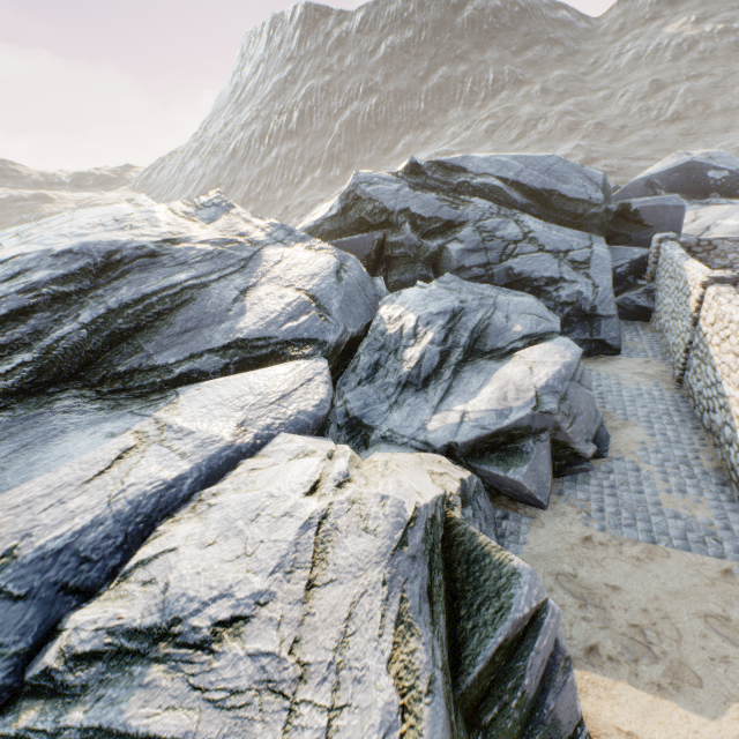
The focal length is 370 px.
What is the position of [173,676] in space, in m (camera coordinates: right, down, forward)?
(-1.76, 2.75, 3.32)

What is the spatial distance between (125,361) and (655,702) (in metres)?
11.1

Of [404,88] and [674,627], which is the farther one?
[404,88]

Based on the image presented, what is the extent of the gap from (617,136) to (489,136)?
59.6 feet

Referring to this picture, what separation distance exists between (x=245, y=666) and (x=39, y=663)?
108 inches

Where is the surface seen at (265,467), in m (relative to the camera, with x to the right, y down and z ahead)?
(-1.52, 1.42, 5.36)

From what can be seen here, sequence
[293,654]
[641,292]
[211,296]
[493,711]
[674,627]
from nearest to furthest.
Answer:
1. [293,654]
2. [493,711]
3. [674,627]
4. [211,296]
5. [641,292]

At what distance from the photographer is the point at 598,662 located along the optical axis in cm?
527

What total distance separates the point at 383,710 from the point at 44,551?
191 inches

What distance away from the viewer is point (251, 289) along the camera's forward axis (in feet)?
33.9

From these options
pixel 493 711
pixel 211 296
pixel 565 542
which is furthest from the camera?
pixel 211 296

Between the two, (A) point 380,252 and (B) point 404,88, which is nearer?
(A) point 380,252

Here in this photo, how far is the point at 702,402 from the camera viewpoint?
930 cm

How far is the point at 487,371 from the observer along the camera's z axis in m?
9.13

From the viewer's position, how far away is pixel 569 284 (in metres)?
12.9

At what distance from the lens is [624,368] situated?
1216 cm

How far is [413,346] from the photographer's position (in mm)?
9992

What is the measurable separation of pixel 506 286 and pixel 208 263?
10.1m

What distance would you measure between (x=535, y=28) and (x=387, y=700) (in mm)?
104672

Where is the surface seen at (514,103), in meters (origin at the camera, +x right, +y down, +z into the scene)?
(25.09, -46.08, 63.97)

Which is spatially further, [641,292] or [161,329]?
[641,292]

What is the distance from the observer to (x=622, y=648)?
538 cm

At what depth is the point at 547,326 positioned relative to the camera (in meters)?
9.90
